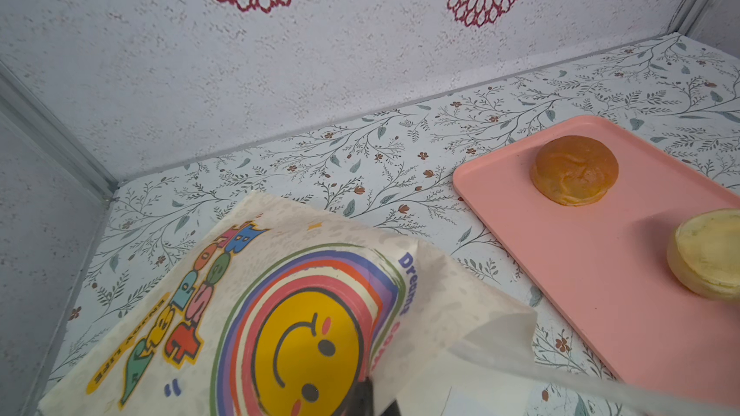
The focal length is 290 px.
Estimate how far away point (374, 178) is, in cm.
44.4
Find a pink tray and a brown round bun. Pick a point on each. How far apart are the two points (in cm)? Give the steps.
Pink tray: pixel (680, 343), depth ~ 26.6 cm
Brown round bun: pixel (573, 172), depth ~ 34.6 cm
Gap in the image plane ~ 16.6 cm
Depth gap = 34.6 - 26.6 = 8.0 cm
Distance = sqrt(gap in the image plane**2 + depth gap**2) = sqrt(16.6**2 + 8.0**2) = 18.4 cm
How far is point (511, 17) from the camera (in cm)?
53.5
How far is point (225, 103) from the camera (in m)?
0.502
